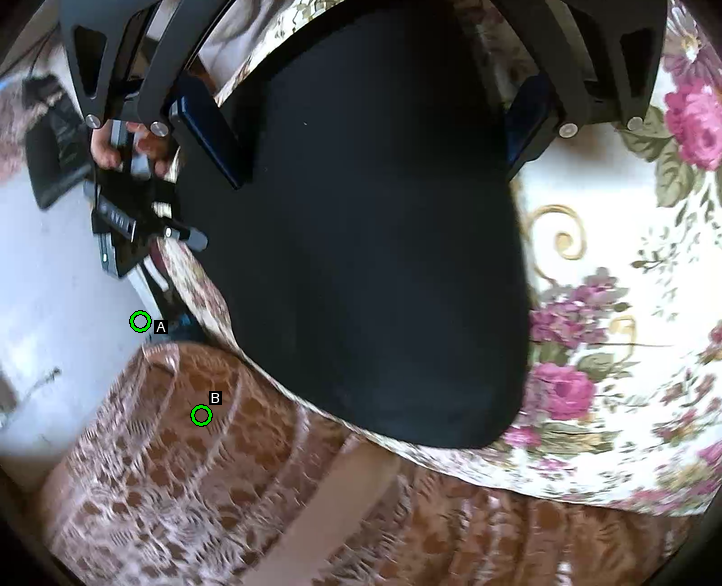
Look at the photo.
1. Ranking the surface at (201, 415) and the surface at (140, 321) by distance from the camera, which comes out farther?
The surface at (140, 321)
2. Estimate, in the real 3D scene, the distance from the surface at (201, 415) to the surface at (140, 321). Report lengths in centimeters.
83.9 centimetres
